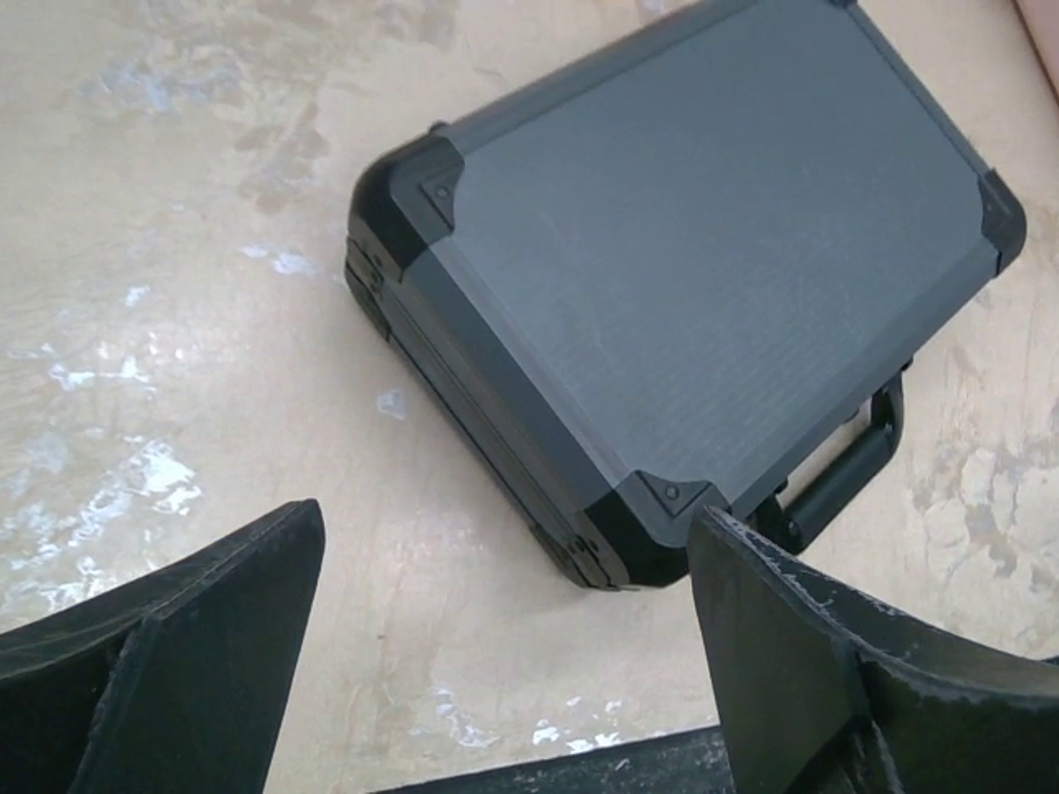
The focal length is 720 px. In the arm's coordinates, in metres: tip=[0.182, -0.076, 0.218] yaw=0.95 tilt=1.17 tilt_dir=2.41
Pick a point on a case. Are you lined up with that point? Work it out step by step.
Case: at (690, 282)
Going straight down, the gripper lands at: (408, 583)
Gap right in the picture ~ 0.107 m
Gap up in the picture ~ 0.126 m
Picture right, in the arm's axes = (cos(yaw), sin(yaw)) = (cos(0.95), sin(0.95)) = (0.582, 0.813)
Picture up, in the arm's axes = (-sin(yaw), cos(yaw)) = (-0.813, 0.582)
Move = gap right * picture right + gap up * picture up = 0.107 * (0.582, 0.813) + 0.126 * (-0.813, 0.582) = (-0.040, 0.160) m
New position = tip + move = (0.182, -0.076) + (-0.040, 0.160) = (0.142, 0.084) m
Length of the move = sqrt((-0.040)**2 + 0.160**2) = 0.165 m
Lined up (within 0.02 m)? 0.165 >= 0.02, so no
